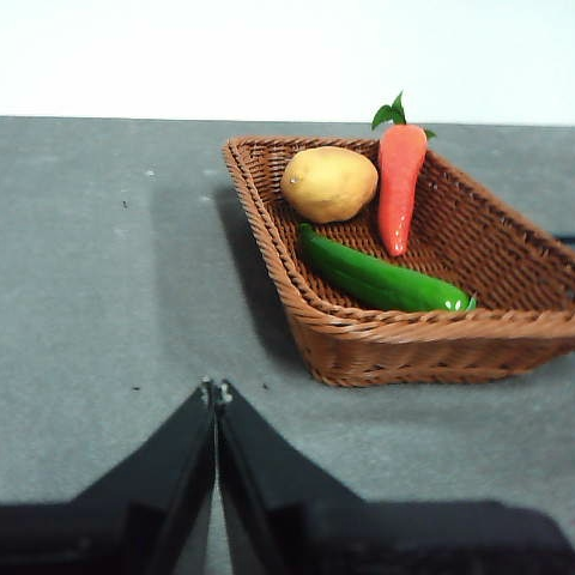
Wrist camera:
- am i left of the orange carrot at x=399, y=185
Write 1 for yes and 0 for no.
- 1
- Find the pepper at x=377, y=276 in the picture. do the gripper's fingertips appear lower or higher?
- lower
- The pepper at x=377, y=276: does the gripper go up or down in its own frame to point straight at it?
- down
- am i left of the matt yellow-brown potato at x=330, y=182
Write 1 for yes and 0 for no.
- 1
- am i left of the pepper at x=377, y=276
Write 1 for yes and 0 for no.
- 1
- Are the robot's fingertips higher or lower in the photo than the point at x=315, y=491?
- higher
